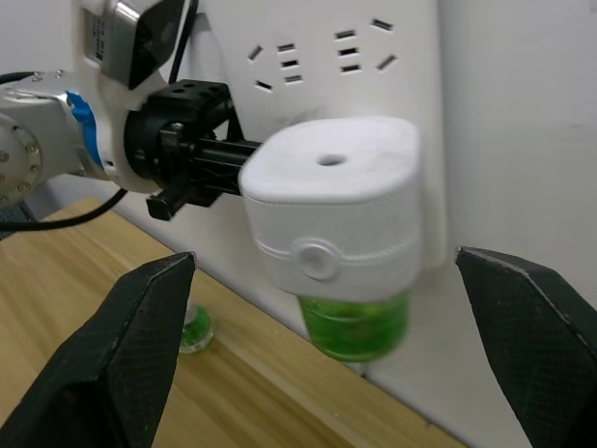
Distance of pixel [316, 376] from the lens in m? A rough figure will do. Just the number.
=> 0.36
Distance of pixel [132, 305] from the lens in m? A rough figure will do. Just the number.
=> 0.07
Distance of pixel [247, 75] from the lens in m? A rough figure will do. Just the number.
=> 0.18
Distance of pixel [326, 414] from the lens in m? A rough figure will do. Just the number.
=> 0.33
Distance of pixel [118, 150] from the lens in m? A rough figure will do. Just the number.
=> 0.19
